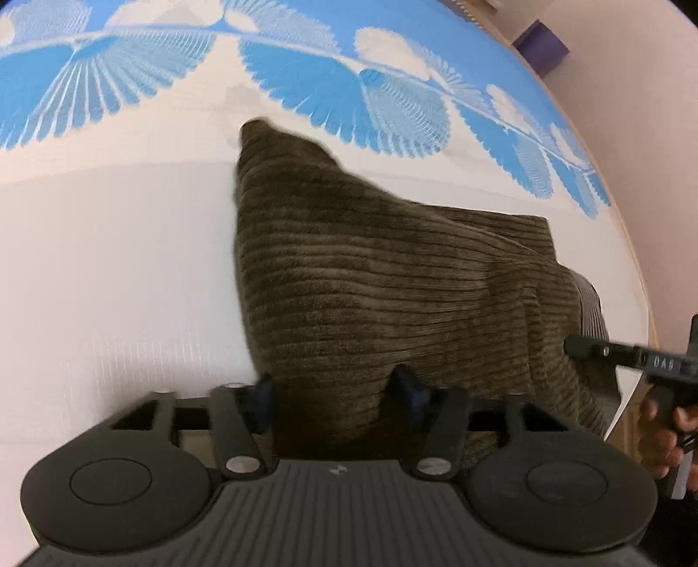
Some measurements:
Q: Are the camera and the bedsheet at (114, 271) less than 8 inches apart? (Y/N)
Write "can't see it" for anything that's not in the picture.
A: Y.
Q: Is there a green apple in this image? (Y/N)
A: N.
Q: Which would the camera see as farther away: the point at (73, 342) or the point at (145, 192)?
A: point at (145, 192)
